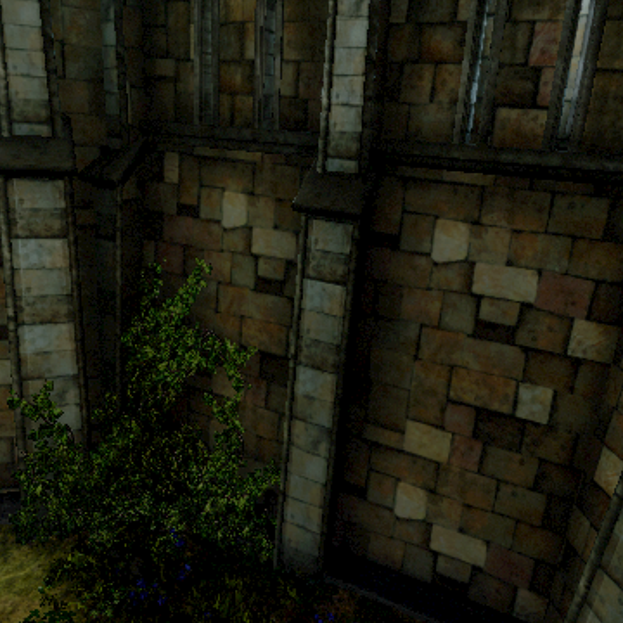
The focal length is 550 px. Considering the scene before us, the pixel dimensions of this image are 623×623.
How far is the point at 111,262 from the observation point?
27.1 ft

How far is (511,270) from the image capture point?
6.27 m

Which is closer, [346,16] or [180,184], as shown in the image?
[346,16]

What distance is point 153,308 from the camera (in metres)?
8.71

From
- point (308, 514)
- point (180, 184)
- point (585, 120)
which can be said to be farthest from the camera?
point (180, 184)

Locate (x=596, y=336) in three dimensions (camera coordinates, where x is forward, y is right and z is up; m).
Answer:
(6.01, 3.13, -0.27)

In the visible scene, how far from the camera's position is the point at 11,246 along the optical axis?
7444 mm

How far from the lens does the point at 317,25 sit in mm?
6657

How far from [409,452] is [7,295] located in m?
5.74

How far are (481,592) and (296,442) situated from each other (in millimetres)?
3053

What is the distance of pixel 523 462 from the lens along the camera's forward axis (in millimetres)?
6620

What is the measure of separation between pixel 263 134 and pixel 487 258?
3248mm

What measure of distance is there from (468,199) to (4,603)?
25.0 ft

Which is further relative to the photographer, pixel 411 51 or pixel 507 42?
pixel 411 51

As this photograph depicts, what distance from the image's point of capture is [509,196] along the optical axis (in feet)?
20.1

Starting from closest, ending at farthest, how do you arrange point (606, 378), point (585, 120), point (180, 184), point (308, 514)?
point (585, 120), point (606, 378), point (308, 514), point (180, 184)

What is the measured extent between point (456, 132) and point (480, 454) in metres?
3.88

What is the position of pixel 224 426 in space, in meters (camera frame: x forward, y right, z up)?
(8.57, -1.32, -1.75)

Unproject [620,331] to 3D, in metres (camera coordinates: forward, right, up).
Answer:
(5.89, 3.34, -0.21)

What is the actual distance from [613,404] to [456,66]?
4.08 m

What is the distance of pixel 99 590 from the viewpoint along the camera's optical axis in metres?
7.02

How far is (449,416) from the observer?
22.7 ft

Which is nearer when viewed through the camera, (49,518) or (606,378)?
(606,378)
